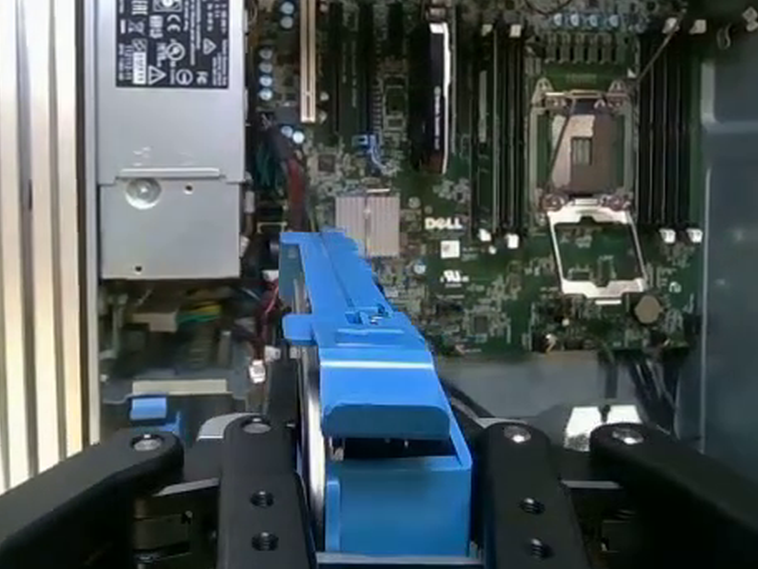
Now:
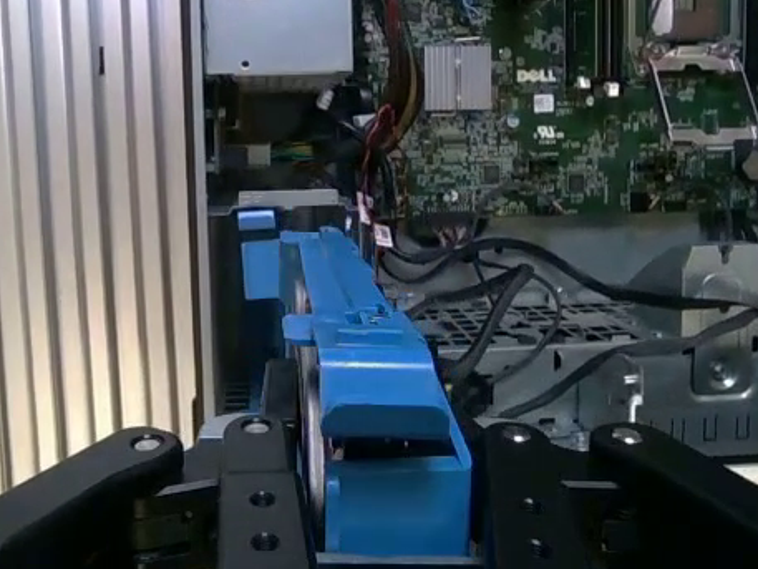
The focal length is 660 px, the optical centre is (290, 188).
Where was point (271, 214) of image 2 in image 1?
[163, 402]
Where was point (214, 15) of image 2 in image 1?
[110, 224]
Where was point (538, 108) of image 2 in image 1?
[445, 254]
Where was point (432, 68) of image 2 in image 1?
[343, 217]
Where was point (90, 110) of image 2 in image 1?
[18, 244]
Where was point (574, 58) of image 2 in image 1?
[478, 210]
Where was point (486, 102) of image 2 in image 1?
[394, 248]
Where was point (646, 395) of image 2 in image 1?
hidden
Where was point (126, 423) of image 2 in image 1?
hidden
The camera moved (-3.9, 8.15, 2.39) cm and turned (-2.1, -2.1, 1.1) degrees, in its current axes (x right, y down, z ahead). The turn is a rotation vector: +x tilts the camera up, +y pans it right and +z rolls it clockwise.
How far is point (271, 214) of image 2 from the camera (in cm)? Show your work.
Same point in image 1: (163, 402)
Lens distortion: small
Corrected for the turn = (163, 402) rotated by (2.1, 2.1, -1.1) degrees = (193, 376)
Shift in y = 376 - 214 = 162 px
Pixels from centre = 376 - 188 = 188 px
Depth = (focal length * move down - pixels from centre * move ahead) / shift = (660 * 8.15 - 188 * 2.39) / 162 = (5379 - 449.32) / 162 = 4929.68 / 162 = 30.4 cm
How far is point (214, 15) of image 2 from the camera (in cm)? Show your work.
Same point in image 1: (110, 224)
Lens distortion: small
Corrected for the turn = (110, 224) rotated by (2.1, 2.1, -1.1) degrees = (136, 203)
Shift in y = 203 - 15 = 188 px
Pixels from centre = 203 - 188 = 15 px
Depth = (focal length * move down - pixels from centre * move ahead) / shift = (660 * 8.15 - 15 * 2.39) / 188 = (5379 - 35.85) / 188 = 5343.15 / 188 = 28.4 cm
